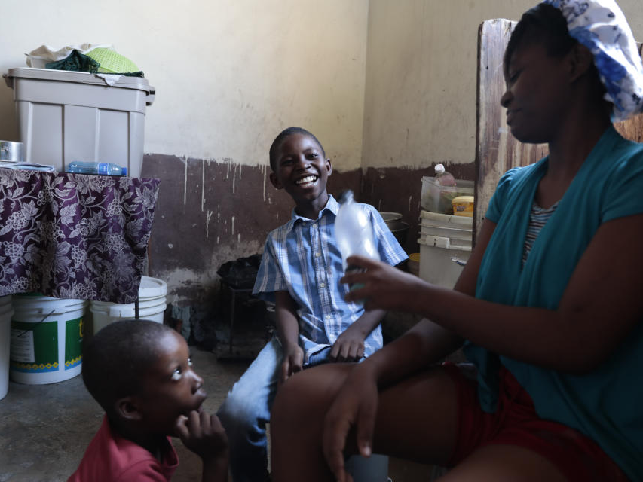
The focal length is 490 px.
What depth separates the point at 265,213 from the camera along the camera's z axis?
370cm

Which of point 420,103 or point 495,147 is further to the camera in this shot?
point 420,103

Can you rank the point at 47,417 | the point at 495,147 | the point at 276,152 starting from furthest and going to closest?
the point at 47,417 → the point at 276,152 → the point at 495,147

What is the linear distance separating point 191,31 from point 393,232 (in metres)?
1.95

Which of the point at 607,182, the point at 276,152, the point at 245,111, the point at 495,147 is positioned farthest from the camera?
the point at 245,111

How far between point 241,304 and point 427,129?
1.76 metres

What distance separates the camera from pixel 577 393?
758 mm

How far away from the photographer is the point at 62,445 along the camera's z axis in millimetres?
1993

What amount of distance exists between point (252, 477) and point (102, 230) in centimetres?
142

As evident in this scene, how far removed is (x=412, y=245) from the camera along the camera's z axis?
3.34 metres

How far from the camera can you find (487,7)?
266 cm

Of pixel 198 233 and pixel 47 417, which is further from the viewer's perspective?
pixel 198 233

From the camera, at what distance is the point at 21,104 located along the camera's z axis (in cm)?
240

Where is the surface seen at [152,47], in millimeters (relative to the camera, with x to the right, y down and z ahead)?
(-1115, -1283, 3239)

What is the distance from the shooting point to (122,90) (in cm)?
250

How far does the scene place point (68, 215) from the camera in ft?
7.16

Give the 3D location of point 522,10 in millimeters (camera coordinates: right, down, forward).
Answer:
(1001, -1149, 2404)

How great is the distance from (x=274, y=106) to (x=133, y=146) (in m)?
1.37

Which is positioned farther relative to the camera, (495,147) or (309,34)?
(309,34)

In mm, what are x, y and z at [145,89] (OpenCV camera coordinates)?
(-919, -791, 2568)

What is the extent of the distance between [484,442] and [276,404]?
384 mm

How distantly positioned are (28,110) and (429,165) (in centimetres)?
225

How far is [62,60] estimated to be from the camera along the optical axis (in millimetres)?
2483
